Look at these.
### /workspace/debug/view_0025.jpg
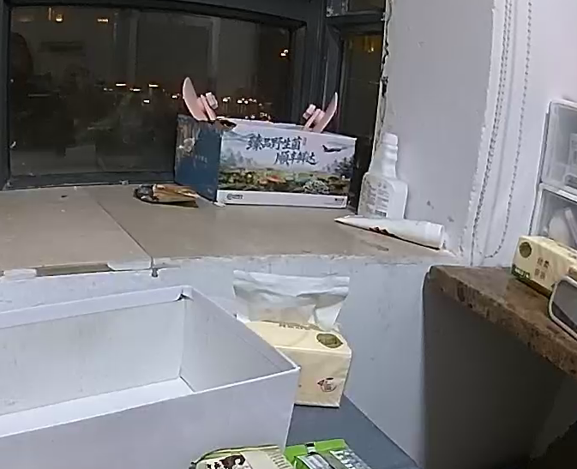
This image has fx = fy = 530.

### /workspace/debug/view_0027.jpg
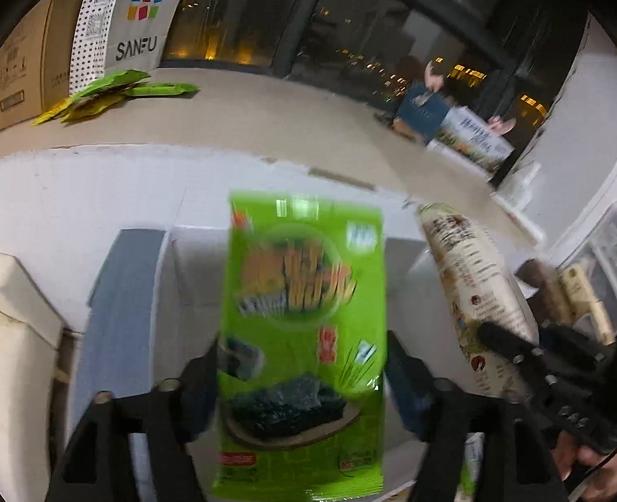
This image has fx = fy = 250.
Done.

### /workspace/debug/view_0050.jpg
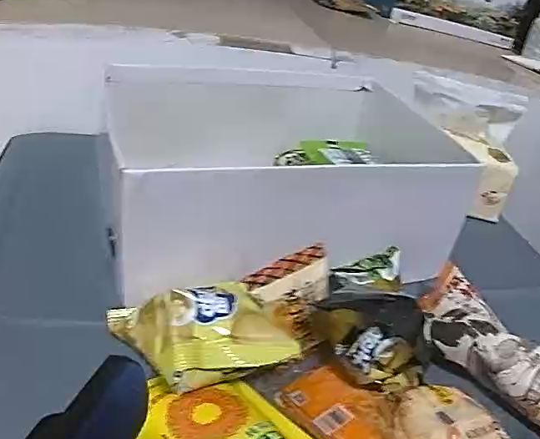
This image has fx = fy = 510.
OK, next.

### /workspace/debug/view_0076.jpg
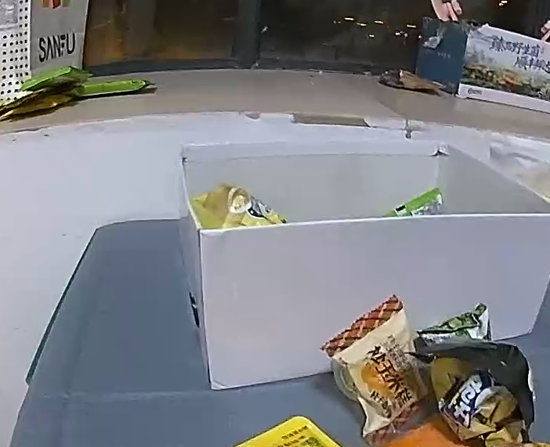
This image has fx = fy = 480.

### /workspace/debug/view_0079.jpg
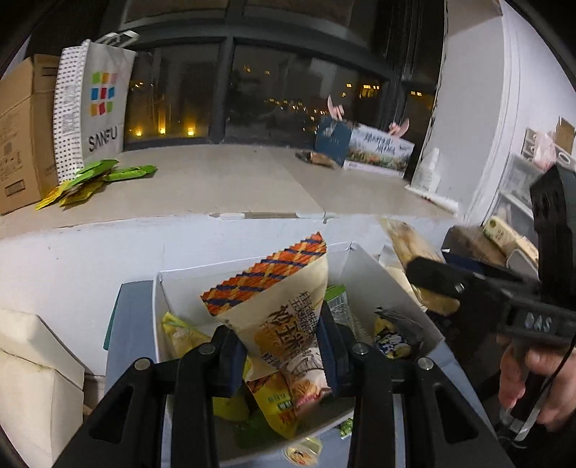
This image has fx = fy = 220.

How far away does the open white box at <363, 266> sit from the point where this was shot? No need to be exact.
0.32 m

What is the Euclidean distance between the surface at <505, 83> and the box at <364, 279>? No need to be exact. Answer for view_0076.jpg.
0.74 m

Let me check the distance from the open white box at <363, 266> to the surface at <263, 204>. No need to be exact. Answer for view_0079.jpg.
0.19 m

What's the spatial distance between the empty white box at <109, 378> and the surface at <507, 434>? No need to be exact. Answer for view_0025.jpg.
1.05 m

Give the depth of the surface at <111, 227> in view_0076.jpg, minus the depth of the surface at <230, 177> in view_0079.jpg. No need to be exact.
0.11 m

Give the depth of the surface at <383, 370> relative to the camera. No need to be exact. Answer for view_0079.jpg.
0.06 m

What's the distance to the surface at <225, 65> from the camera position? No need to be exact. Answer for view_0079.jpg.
0.54 m

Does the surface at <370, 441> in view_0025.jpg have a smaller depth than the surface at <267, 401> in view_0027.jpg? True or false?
False

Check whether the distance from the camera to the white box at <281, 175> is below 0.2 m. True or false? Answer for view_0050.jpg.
False

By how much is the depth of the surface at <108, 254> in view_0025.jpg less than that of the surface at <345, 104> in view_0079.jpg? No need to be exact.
0.13 m

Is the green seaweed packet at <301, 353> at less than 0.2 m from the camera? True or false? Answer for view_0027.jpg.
True

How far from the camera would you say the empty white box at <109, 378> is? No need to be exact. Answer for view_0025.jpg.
0.52 m

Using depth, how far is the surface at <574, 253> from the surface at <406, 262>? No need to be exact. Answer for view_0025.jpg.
0.30 m

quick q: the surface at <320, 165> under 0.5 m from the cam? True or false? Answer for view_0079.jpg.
False

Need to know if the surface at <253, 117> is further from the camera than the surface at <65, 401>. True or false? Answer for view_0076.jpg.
True

